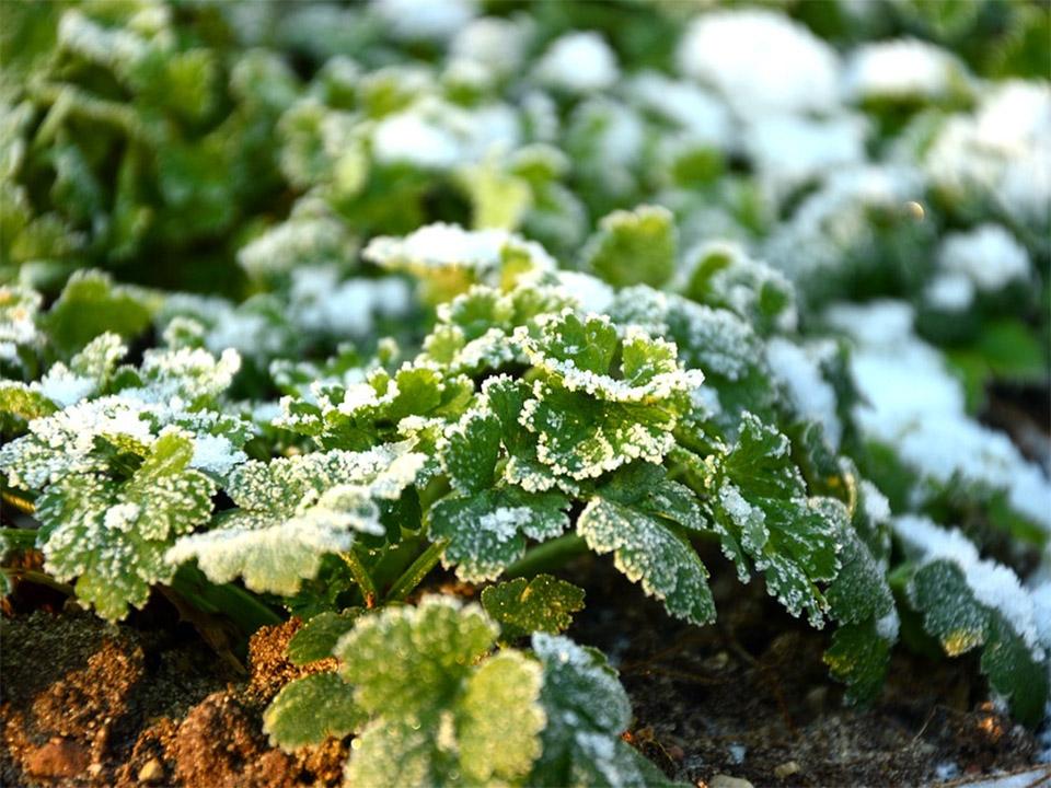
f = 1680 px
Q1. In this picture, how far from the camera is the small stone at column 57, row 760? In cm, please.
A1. Roughly 34.2 cm.

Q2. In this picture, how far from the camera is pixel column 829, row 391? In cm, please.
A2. Roughly 44.1 cm.

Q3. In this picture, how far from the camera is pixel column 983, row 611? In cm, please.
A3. Roughly 38.2 cm.

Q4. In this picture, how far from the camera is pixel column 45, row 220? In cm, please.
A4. Roughly 49.8 cm.

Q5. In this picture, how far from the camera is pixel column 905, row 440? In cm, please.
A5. Roughly 49.7 cm.

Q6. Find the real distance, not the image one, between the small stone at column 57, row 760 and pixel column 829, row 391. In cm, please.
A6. Roughly 21.4 cm in a straight line.

